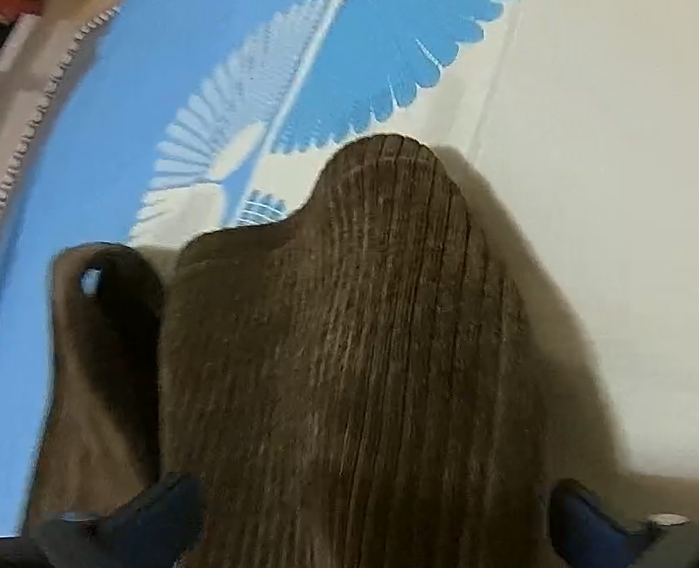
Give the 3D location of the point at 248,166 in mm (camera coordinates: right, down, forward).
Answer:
(-58, -68, 348)

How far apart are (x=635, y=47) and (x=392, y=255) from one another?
0.12m

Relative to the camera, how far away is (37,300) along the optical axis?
0.60 metres

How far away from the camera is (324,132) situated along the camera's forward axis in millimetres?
302

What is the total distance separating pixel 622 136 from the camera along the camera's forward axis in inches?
6.97

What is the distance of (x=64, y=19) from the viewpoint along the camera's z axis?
3.749ft

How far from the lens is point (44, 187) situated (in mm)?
777

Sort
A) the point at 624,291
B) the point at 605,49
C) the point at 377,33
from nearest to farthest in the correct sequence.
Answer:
the point at 624,291 < the point at 605,49 < the point at 377,33

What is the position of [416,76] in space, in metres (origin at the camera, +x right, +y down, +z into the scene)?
(0.029, -0.093, 0.264)

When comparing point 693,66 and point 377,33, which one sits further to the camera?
point 377,33

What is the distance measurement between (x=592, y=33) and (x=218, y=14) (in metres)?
0.39

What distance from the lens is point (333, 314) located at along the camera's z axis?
0.16 meters

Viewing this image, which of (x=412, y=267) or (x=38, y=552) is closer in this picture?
(x=38, y=552)

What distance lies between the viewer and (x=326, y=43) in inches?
13.28

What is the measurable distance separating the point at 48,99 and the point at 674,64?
1182mm

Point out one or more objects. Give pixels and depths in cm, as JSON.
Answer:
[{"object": "brown ribbed pants", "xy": [362, 379], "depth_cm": 14.3}]

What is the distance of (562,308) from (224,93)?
0.32 metres

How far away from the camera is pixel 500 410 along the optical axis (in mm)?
133
